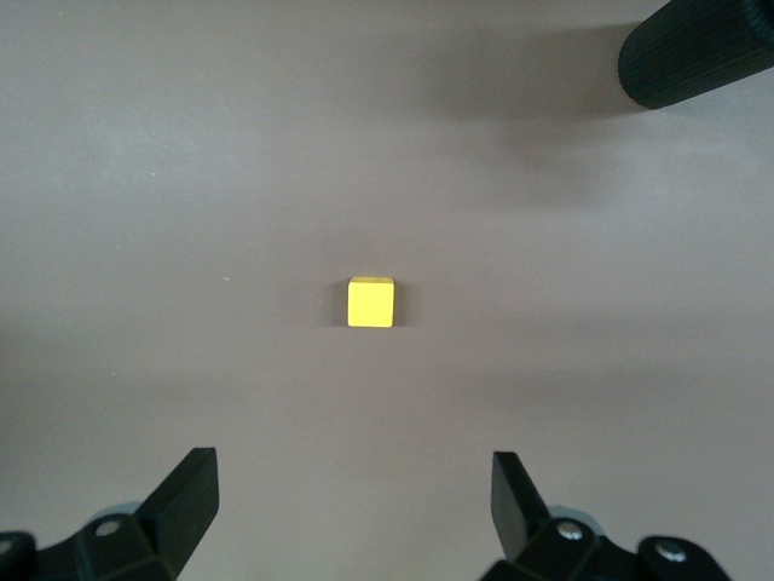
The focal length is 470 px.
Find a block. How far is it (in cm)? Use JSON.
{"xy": [370, 304], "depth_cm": 51.3}
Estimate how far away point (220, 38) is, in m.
0.51
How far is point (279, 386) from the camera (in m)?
0.58
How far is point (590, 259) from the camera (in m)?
0.56
